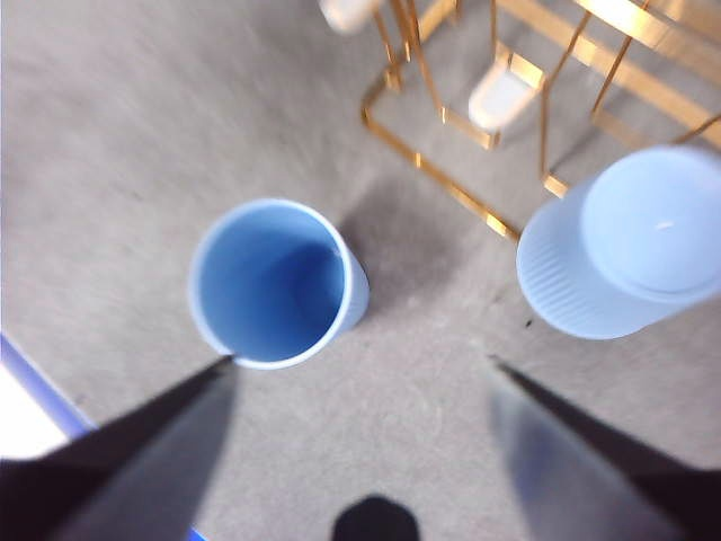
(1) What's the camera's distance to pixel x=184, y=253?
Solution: 37.6 cm
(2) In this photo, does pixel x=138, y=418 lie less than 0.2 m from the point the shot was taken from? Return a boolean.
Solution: True
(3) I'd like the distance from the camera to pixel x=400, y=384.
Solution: 33.7 cm
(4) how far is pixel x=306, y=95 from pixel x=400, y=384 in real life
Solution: 21.7 cm
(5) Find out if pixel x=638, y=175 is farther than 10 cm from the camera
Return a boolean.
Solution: True
